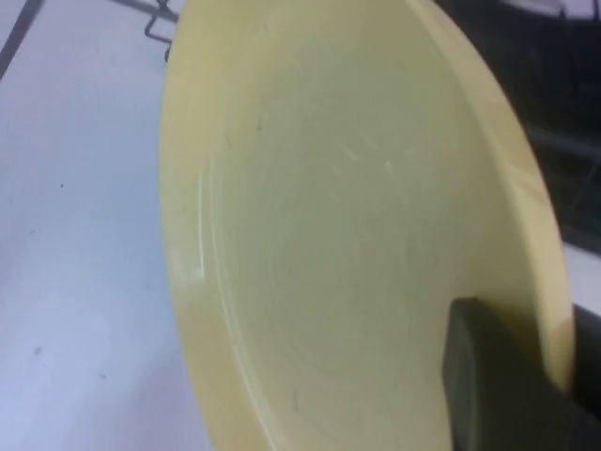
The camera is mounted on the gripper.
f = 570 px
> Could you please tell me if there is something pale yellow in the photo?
Yes, there is a large pale yellow object in the photo.
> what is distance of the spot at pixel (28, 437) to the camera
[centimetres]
45.0 cm
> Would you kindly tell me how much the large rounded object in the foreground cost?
I'm sorry, but its price can't be told from the photo.
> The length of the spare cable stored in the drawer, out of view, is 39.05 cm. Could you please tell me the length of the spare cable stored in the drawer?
39.05 cm
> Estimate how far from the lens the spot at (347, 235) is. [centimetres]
17.5 cm
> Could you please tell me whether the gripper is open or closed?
I can't tell from this view
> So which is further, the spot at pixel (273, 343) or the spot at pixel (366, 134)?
The spot at pixel (273, 343)
